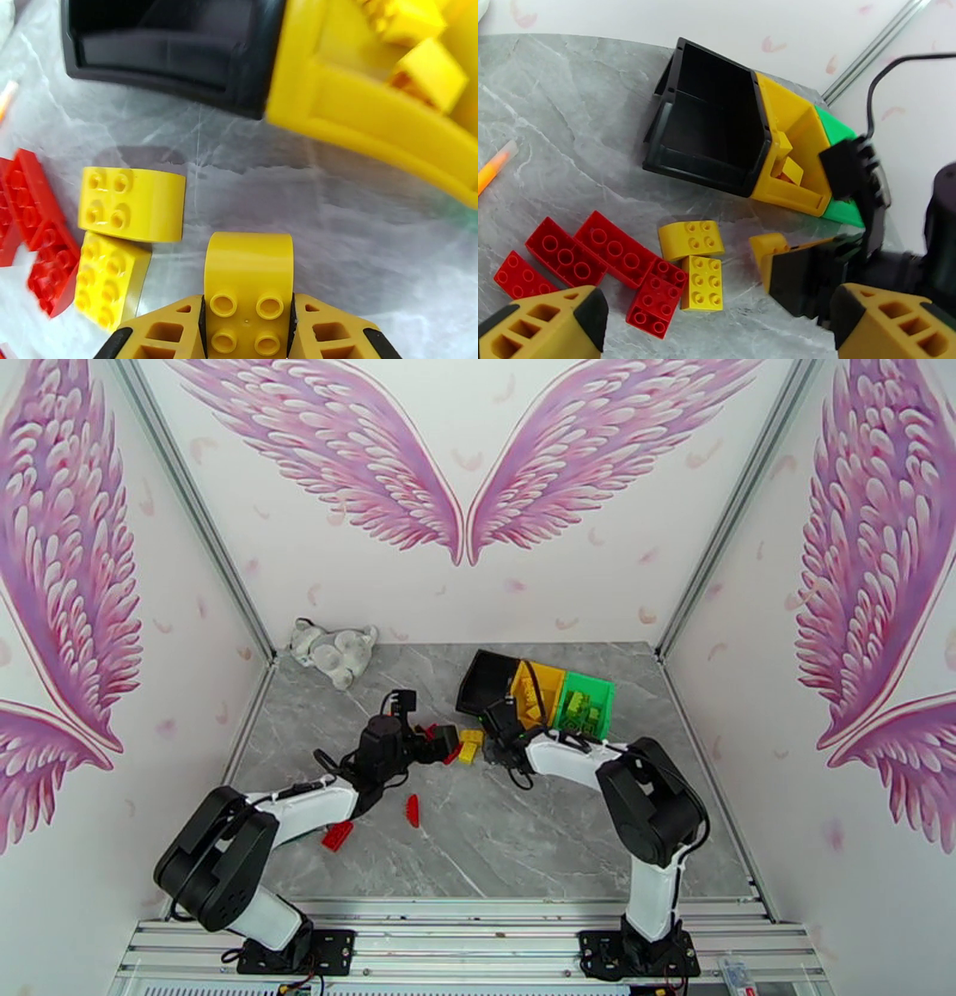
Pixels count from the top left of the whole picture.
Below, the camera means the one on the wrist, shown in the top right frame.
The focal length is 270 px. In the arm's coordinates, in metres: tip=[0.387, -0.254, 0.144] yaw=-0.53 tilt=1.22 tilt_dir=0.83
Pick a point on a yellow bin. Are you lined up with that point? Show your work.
Yellow bin: pixel (788, 196)
Going straight down, the gripper lands at: (644, 323)
Offset right in the picture: about 0.144 m
Offset up in the picture: about 0.152 m
Picture right, in the arm's axes = (cos(yaw), sin(yaw)) = (cos(-0.53), sin(-0.53)) = (0.863, -0.506)
Picture up, in the arm's axes = (-sin(yaw), cos(yaw)) = (0.506, 0.863)
Move = offset right * picture right + offset up * picture up = 0.144 * (0.863, -0.506) + 0.152 * (0.506, 0.863) = (0.201, 0.058) m
Goal = tip + move = (0.387, -0.254) + (0.201, 0.058) = (0.588, -0.196) m
Distance to move = sqrt(0.201^2 + 0.058^2) = 0.209 m
Lined up (within 0.02 m)? 0.209 >= 0.02, so no
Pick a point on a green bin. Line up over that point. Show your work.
Green bin: pixel (835, 128)
Going straight down, the gripper lands at: (644, 323)
Offset right in the picture: about 0.275 m
Offset up in the picture: about 0.318 m
Picture right, in the arm's axes = (cos(yaw), sin(yaw)) = (cos(-0.53), sin(-0.53)) = (0.863, -0.506)
Picture up, in the arm's axes = (-sin(yaw), cos(yaw)) = (0.506, 0.863)
Move = offset right * picture right + offset up * picture up = 0.275 * (0.863, -0.506) + 0.318 * (0.506, 0.863) = (0.398, 0.135) m
Goal = tip + move = (0.387, -0.254) + (0.398, 0.135) = (0.785, -0.119) m
Distance to move = sqrt(0.398^2 + 0.135^2) = 0.420 m
Already lined up (within 0.02 m)? 0.420 >= 0.02, so no
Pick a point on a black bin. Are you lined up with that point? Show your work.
Black bin: pixel (715, 101)
Going straight down, the gripper lands at: (644, 323)
Offset right in the picture: about 0.059 m
Offset up in the picture: about 0.307 m
Picture right, in the arm's axes = (cos(yaw), sin(yaw)) = (cos(-0.53), sin(-0.53)) = (0.863, -0.506)
Picture up, in the arm's axes = (-sin(yaw), cos(yaw)) = (0.506, 0.863)
Move = offset right * picture right + offset up * picture up = 0.059 * (0.863, -0.506) + 0.307 * (0.506, 0.863) = (0.206, 0.235) m
Goal = tip + move = (0.387, -0.254) + (0.206, 0.235) = (0.593, -0.019) m
Distance to move = sqrt(0.206^2 + 0.235^2) = 0.313 m
Lined up (within 0.02 m)? 0.313 >= 0.02, so no
